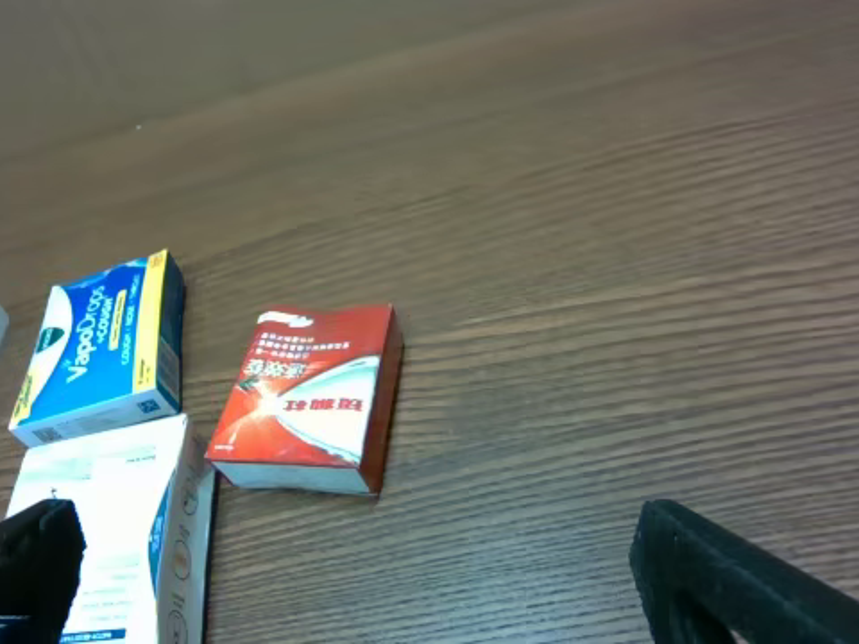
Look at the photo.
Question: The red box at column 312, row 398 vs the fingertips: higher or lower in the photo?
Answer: In the photo, the red box at column 312, row 398 appears higher than the fingertips.

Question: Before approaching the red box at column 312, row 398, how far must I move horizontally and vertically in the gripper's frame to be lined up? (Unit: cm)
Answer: Aligning the claw with the red box at column 312, row 398 in the gripper's frame takes 1.7 centimeters to the left and 6.6 centimeters down.

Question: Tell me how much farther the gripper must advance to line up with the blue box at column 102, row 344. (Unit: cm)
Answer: 20.9 centimeters forward.

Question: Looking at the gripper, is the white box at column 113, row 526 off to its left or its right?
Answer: Confirmed: left.

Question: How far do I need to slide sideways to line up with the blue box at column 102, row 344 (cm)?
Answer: Probably 13.5 centimeters to the left.

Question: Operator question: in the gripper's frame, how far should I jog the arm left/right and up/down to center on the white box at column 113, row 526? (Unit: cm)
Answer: It's 9.3 centimeters to the left and 9.7 centimeters down.

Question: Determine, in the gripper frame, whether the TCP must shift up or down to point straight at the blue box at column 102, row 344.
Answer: To aim directly at the blue box at column 102, row 344, the end effector must shift, in its own frame, down.

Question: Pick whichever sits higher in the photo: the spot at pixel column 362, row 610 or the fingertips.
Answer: In the photo, the fingertips appear higher than the spot at pixel column 362, row 610.

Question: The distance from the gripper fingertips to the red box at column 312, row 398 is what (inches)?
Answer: Something like 6.3 inches.

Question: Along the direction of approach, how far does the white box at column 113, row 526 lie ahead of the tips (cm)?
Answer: 10.0 centimeters along the approach axis.

